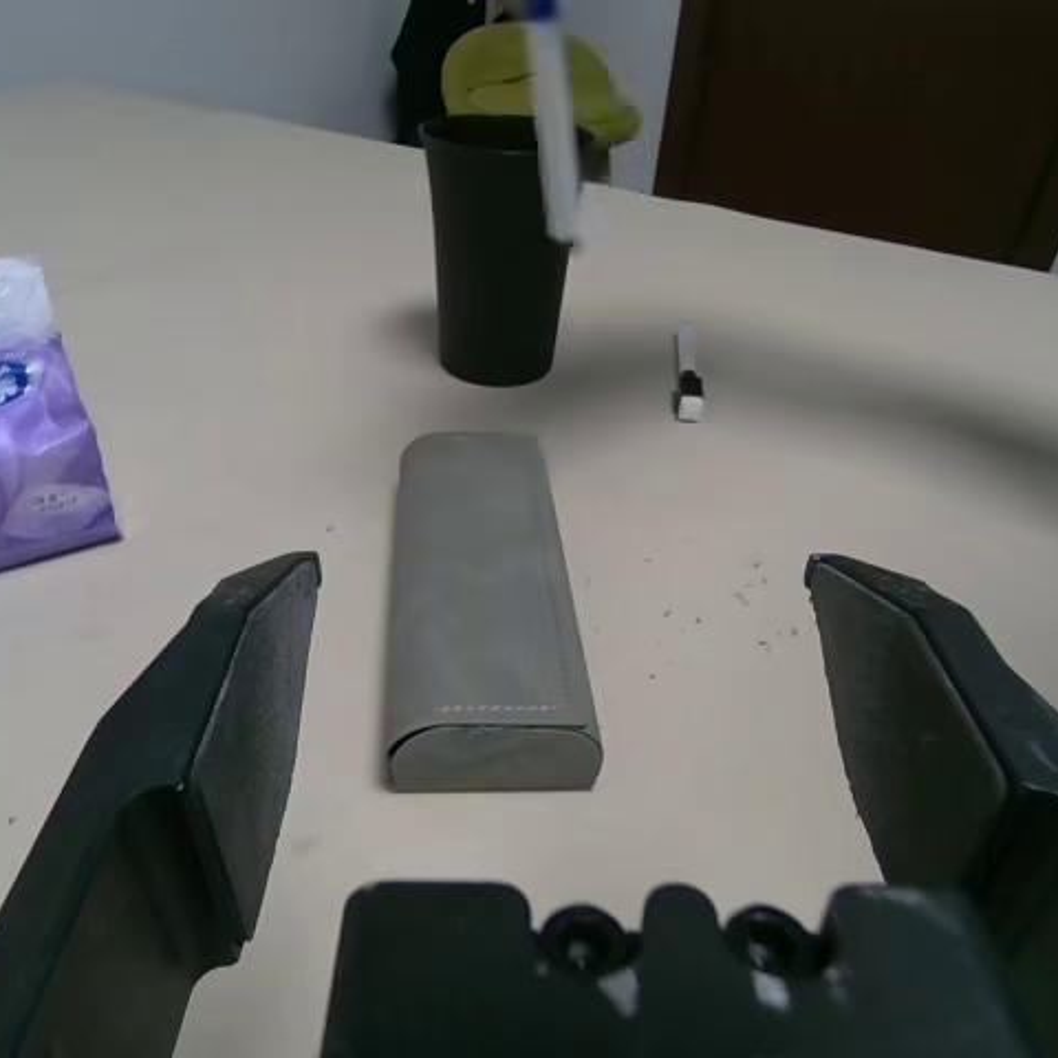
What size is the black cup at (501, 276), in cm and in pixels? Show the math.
Actual span ≈ 13.1 cm
Edge pixels: (488, 118), (510, 384)
Span in the image = √((510 - 488)² + (384 - 118)²) = 267 px
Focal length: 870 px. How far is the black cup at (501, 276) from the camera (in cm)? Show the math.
Distance = focal length · actual span / span in the image = 870 · 13.1 / 267 = 42.7 cm
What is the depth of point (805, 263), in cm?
63.7
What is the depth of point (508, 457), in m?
0.335
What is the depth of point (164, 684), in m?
0.089
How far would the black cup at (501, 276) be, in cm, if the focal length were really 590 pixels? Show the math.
Distance = focal length · actual span / span in the image = 590 · 13.1 / 267 = 28.9 cm
